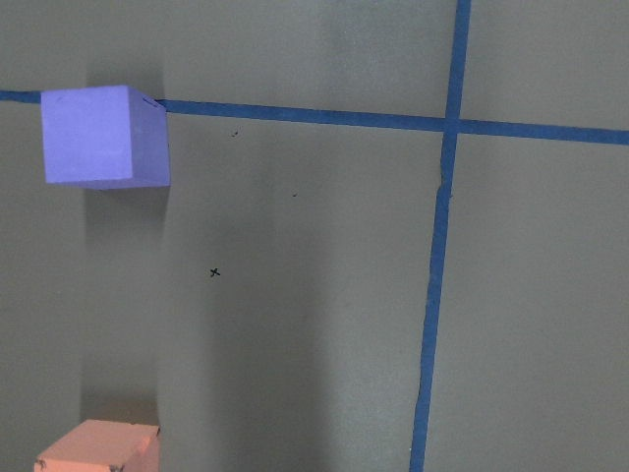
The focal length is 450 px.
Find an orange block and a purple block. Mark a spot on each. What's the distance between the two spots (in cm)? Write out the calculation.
Orange block: at (99, 446), depth ~ 32.0 cm
Purple block: at (105, 133), depth ~ 29.1 cm
Offset across the image ~ 21.5 cm
Depth offset = 32.0 - 29.1 = 2.9 cm
Total distance = sqrt(offset across the image**2 + depth offset**2) = sqrt(21.5**2 + 2.9**2) = 21.7 cm
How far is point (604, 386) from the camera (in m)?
0.33
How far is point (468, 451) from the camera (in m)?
0.34
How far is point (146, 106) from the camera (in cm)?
31.5
